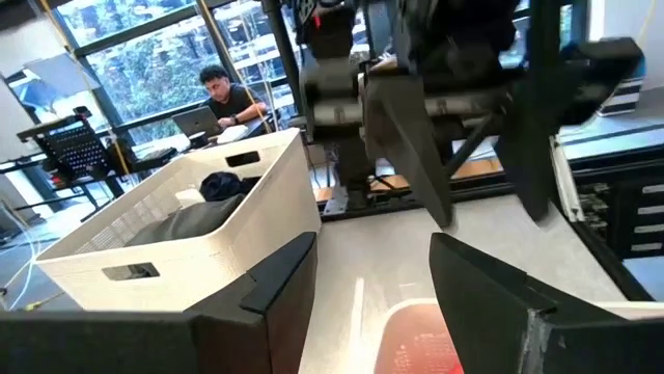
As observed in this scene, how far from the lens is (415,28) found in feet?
0.70

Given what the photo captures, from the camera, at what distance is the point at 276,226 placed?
1.663ft

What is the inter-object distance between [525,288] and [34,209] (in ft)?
16.74

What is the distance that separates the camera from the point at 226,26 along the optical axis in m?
3.11

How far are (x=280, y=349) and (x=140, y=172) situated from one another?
2578 mm

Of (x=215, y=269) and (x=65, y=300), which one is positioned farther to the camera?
(x=65, y=300)

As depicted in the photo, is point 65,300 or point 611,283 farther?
point 65,300

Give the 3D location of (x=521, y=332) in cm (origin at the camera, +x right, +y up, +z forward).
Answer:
(3.3, -2.5, 5.9)

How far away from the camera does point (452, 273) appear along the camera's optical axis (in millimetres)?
87

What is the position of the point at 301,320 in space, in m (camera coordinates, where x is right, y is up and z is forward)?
(-0.008, -0.033, 0.084)

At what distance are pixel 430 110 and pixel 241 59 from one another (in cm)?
338.1

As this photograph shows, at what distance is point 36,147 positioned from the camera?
2.26 metres

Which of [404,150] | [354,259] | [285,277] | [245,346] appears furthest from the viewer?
[354,259]

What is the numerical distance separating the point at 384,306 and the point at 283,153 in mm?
291

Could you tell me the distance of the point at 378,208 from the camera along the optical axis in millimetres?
739

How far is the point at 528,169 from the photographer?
0.18 m

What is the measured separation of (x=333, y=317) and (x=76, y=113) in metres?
2.29

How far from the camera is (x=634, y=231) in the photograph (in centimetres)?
63.1

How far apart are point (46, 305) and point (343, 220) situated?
2829 millimetres

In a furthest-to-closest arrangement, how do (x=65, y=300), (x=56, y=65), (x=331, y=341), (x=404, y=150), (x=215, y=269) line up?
(x=56, y=65)
(x=65, y=300)
(x=331, y=341)
(x=215, y=269)
(x=404, y=150)

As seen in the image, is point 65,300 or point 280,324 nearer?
point 280,324

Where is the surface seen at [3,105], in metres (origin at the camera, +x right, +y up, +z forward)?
(-3.236, 0.825, 3.251)

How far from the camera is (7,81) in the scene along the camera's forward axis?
10.722 ft
